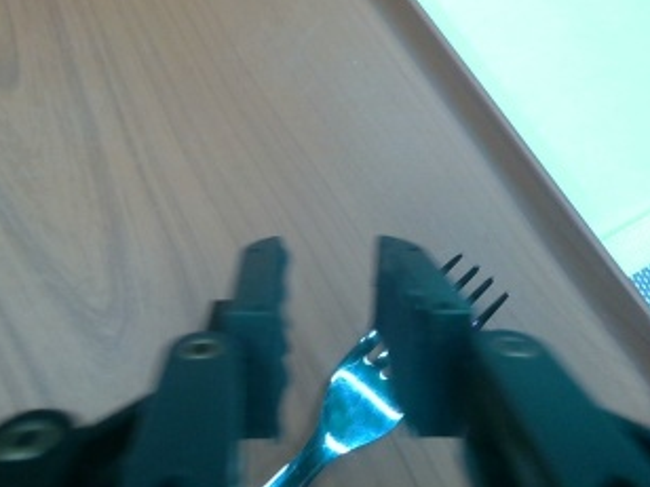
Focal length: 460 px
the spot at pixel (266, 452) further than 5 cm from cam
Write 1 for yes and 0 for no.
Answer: 1
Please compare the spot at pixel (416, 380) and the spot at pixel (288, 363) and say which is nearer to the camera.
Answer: the spot at pixel (416, 380)
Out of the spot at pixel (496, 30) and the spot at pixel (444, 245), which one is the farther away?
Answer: the spot at pixel (496, 30)
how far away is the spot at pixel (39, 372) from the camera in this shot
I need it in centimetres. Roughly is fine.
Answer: 13 cm
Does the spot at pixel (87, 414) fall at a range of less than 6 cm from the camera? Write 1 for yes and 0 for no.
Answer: 0
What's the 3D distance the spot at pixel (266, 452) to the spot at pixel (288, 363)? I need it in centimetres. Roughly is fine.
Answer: 3 cm
